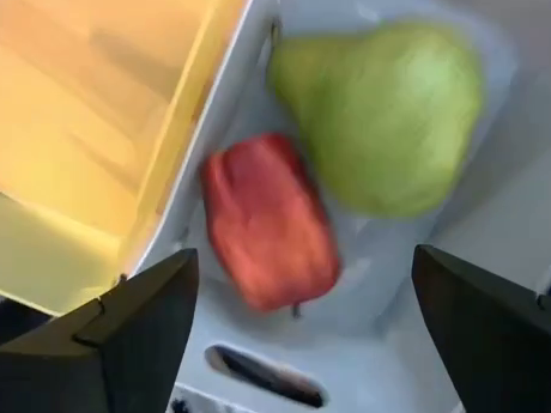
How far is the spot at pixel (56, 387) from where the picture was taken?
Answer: 4.8 centimeters
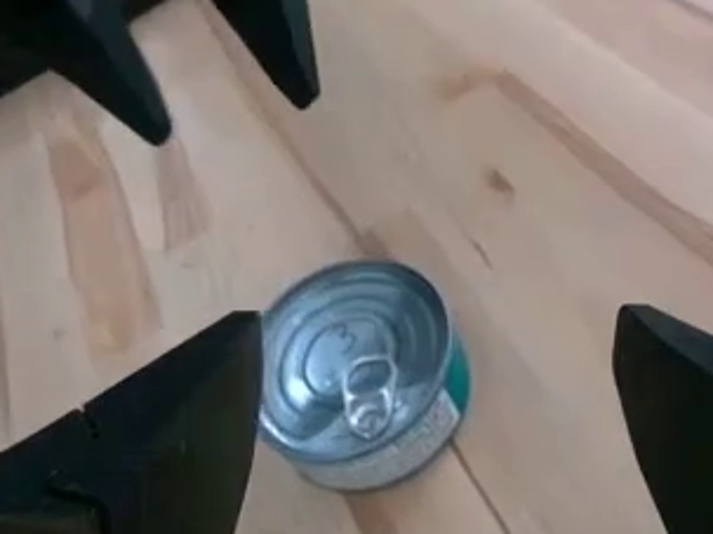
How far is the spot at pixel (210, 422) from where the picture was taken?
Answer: 8.4 centimeters
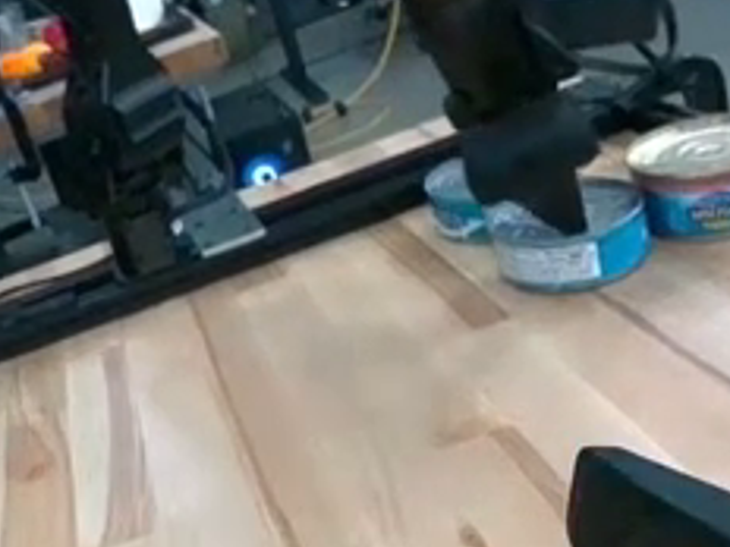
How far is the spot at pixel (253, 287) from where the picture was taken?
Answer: 73.4 centimeters
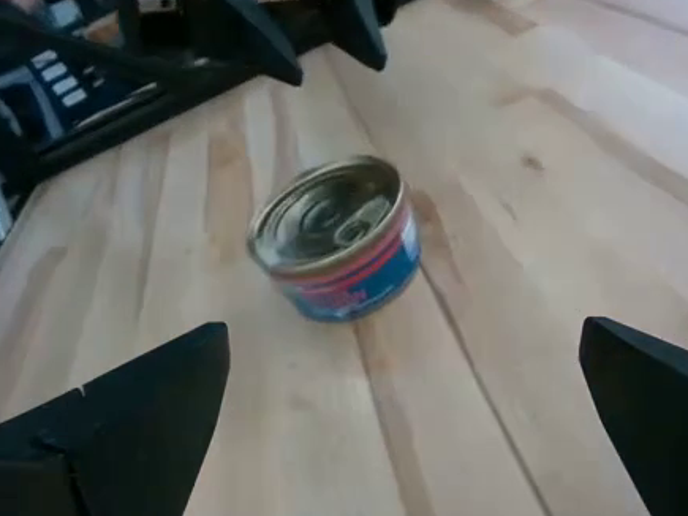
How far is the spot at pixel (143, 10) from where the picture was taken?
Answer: 28.3 centimeters
